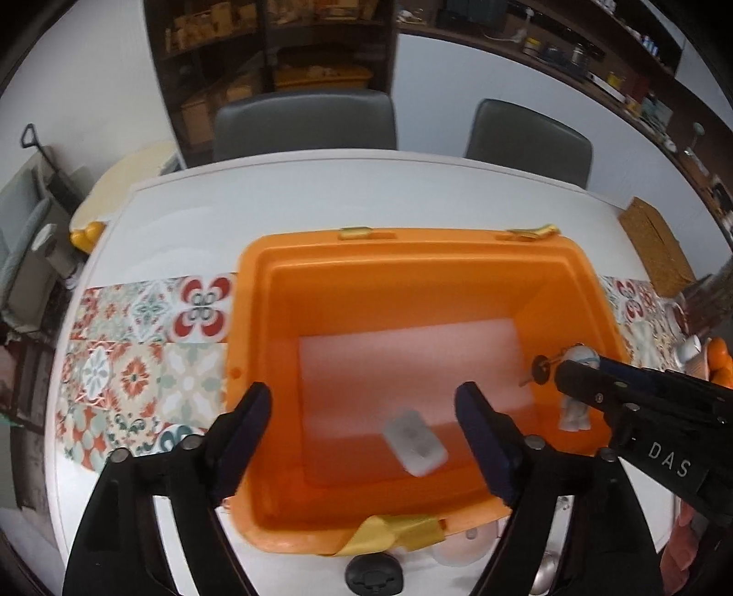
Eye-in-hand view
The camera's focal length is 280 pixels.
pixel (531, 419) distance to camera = 26.0 cm
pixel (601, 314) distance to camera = 17.8 cm
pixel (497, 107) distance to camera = 44.5 cm
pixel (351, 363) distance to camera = 28.5 cm
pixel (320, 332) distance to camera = 28.7 cm
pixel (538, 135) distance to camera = 47.4 cm
